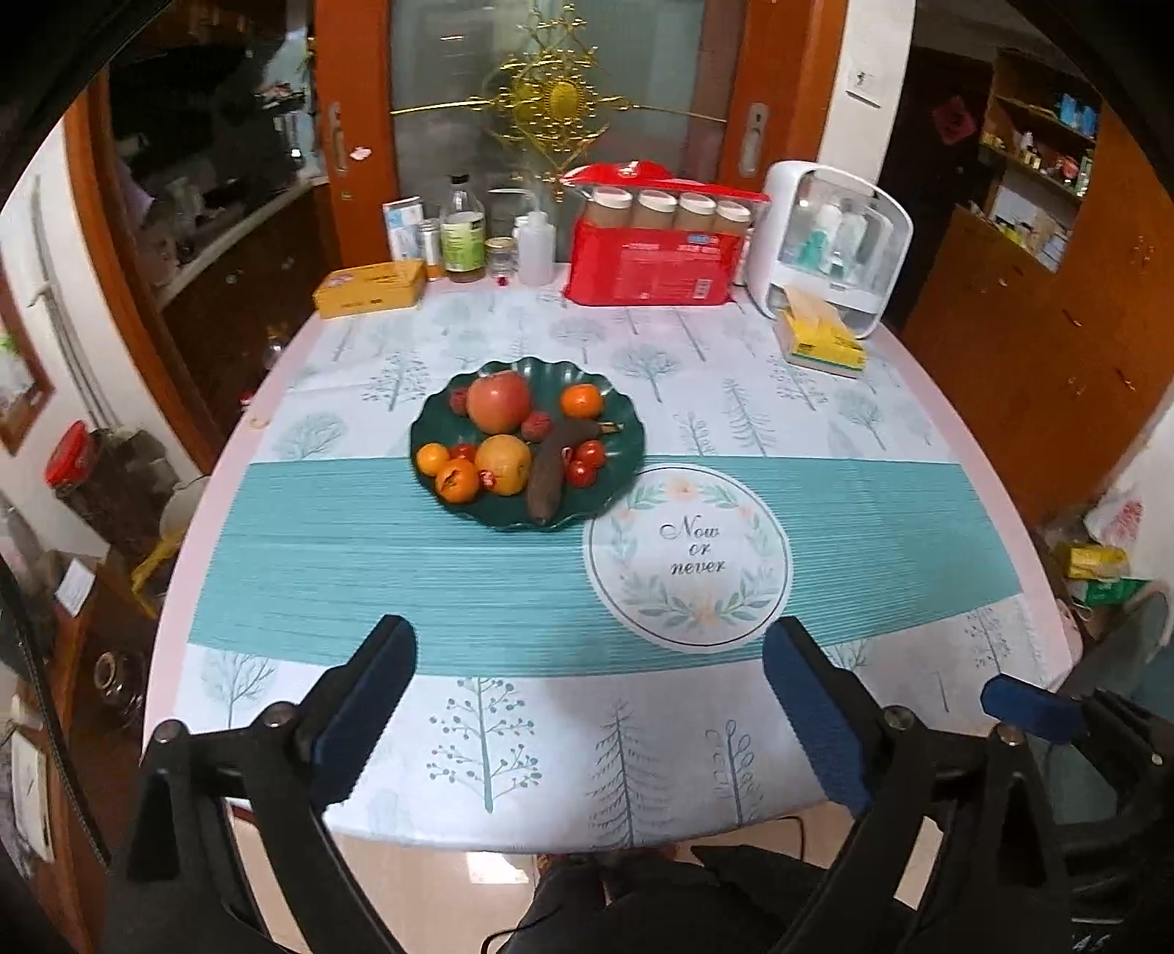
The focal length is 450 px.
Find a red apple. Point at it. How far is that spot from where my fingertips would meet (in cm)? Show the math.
Where the fingertips would meet: at (584, 615), depth ≈ 13.1 cm
Red apple: at (500, 401), depth ≈ 43.9 cm
Ahead = object depth - fingertip depth = 43.9 - 13.1 = 30.8 cm
Right of the fingertips ≈ -8.5 cm
Down from the fingertips ≈ -13.2 cm
Distance = sqrt(ahead^2 + right^2 + down^2) = sqrt(30.8^2 + (-8.5)^2 + (-13.2)^2) = 34.6 cm
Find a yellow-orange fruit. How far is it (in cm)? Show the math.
Location: (505, 463)
Edges: (503, 434), (503, 495)
Size in the image = 495 - 434 = 61 px
Real size ≈ 5.5 cm
Depth = focal length * real size / size in the image = 450 * 5.5 / 61 = 40.6 cm
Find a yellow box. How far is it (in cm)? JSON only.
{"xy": [371, 288], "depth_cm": 61.5}
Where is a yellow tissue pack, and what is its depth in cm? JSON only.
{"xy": [819, 335], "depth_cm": 58.7}
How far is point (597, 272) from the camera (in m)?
0.614
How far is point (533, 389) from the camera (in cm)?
51.9
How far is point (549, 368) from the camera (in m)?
0.522
